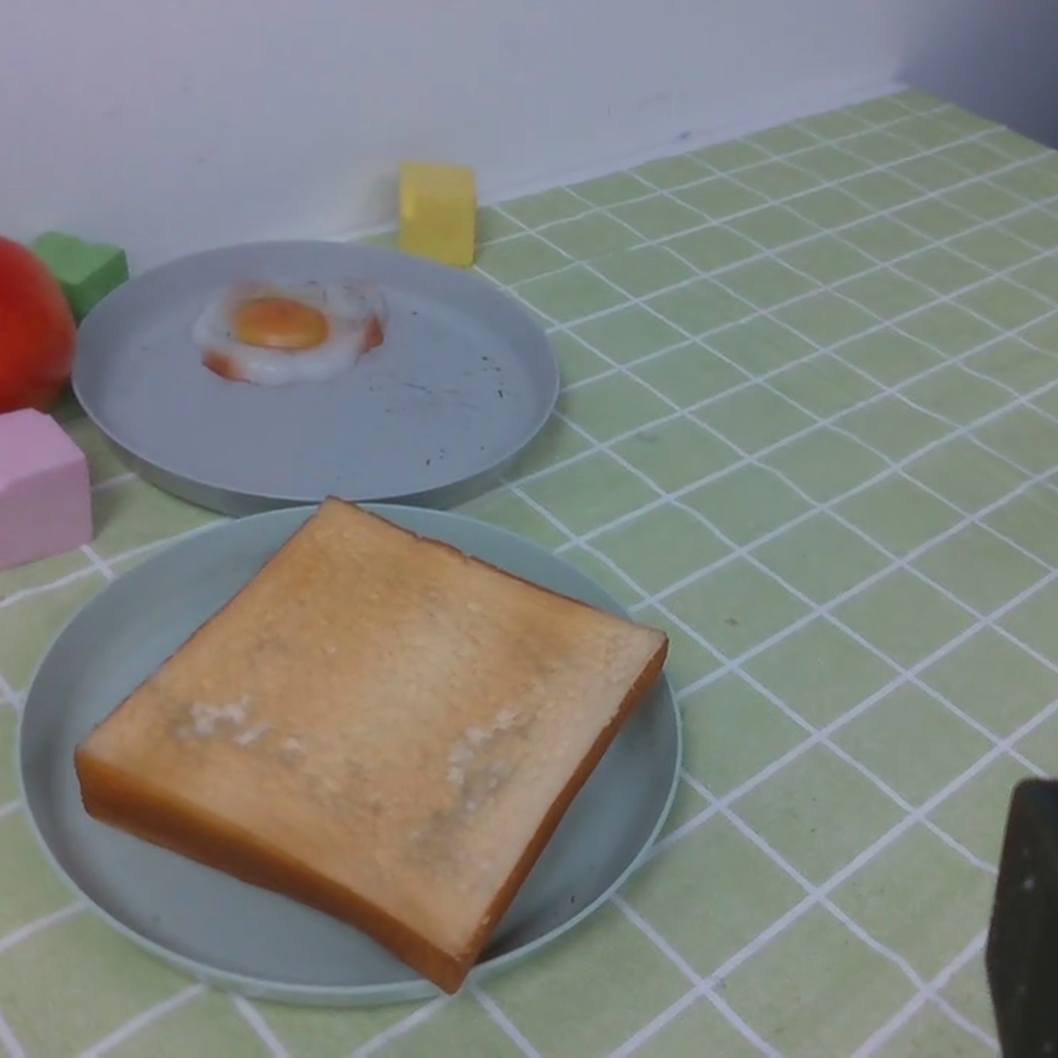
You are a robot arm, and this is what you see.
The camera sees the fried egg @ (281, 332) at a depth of 22.8 inches.
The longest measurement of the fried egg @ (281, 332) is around 3.3 inches.
